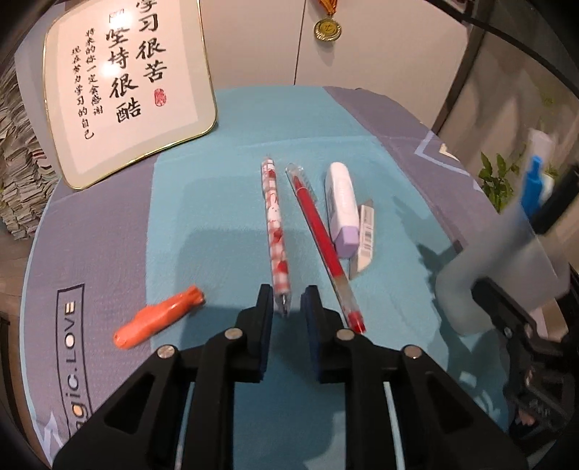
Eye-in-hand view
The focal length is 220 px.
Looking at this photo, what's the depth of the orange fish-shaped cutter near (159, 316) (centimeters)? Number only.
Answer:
10.6
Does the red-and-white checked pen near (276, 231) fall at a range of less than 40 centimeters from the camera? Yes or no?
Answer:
yes
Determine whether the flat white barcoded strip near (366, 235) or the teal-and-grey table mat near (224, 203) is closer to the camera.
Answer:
flat white barcoded strip
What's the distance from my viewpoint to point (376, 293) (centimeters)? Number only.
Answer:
13.9
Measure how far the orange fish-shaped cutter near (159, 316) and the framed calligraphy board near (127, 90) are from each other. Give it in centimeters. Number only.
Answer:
21.6
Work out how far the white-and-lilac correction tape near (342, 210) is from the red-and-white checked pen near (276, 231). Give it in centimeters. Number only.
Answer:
4.7
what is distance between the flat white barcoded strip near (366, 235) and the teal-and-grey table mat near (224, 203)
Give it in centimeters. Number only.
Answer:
10.8
